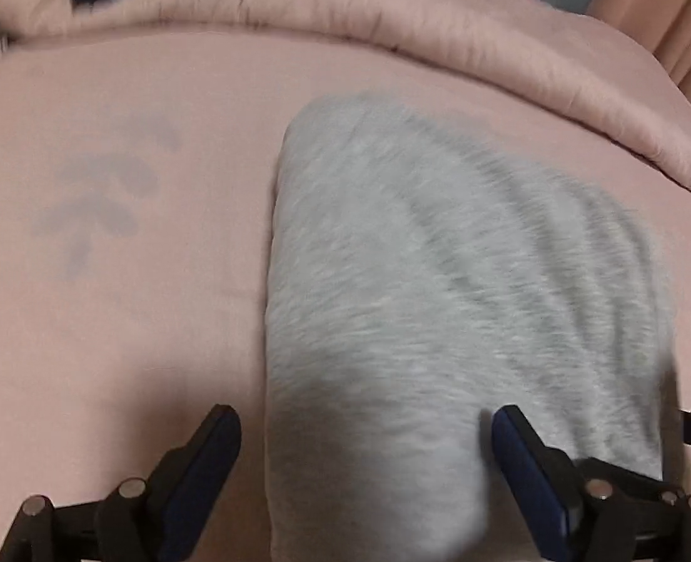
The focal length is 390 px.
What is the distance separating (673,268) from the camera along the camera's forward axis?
0.894 feet

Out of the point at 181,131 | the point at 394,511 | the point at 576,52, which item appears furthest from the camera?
the point at 576,52

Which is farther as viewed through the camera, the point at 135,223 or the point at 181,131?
the point at 181,131

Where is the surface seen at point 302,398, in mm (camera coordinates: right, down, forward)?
(-14, 38, 122)

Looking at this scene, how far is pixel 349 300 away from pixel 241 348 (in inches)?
2.06

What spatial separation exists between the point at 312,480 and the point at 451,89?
0.373 meters

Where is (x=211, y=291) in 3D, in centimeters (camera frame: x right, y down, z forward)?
(-6.2, 0.4, 17.0)

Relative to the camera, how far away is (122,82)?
26.7 centimetres

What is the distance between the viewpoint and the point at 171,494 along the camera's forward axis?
67 millimetres

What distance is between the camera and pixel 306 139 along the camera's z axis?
0.203 meters

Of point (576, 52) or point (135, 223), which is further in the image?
point (576, 52)

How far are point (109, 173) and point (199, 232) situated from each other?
0.285ft

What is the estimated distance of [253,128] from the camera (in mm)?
249

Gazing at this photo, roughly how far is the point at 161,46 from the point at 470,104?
32.1 centimetres

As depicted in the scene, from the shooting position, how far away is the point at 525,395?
13.7 cm

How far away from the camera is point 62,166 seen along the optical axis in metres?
0.200

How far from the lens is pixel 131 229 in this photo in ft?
0.597

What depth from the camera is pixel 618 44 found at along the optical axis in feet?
2.138

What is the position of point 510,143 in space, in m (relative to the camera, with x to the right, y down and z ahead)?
(0.146, -0.127, 0.310)

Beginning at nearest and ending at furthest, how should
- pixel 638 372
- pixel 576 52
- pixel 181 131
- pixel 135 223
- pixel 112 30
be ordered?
pixel 638 372 → pixel 135 223 → pixel 181 131 → pixel 112 30 → pixel 576 52

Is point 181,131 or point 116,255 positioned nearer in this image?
point 116,255

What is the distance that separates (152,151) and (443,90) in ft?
0.896

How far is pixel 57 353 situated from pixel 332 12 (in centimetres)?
40.1
